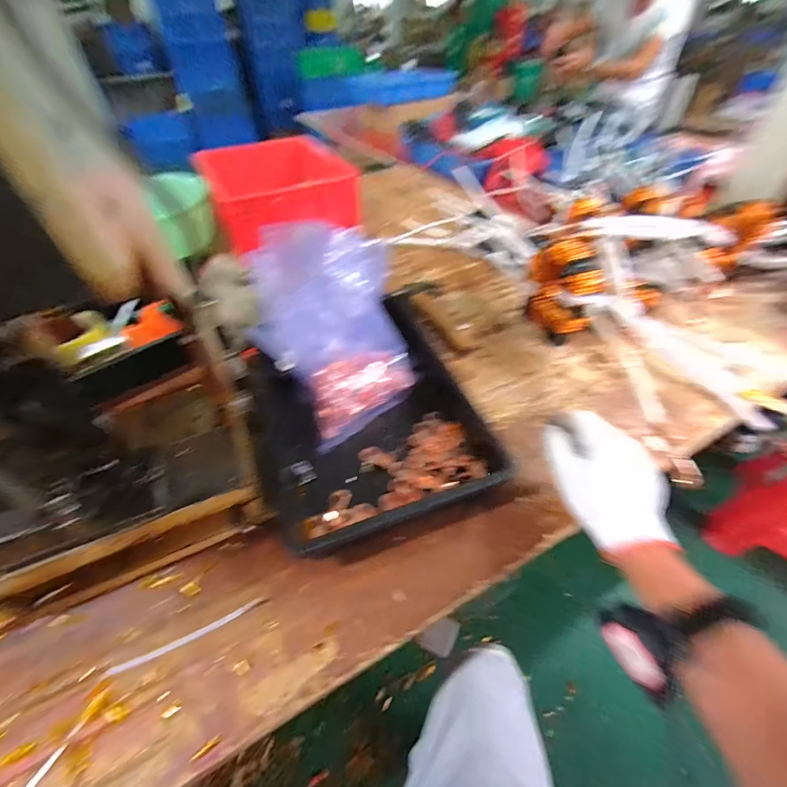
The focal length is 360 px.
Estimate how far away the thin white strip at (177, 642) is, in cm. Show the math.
Endpoints: (106, 676), (266, 600)
Real size ≈ 16.7 cm
Apparent size = √((266 − 106)² + (676 − 600)²) = 177 px
Distance = focal length × real size ÷ apparent size = 360 × 16.7 ÷ 177 = 34.0 cm
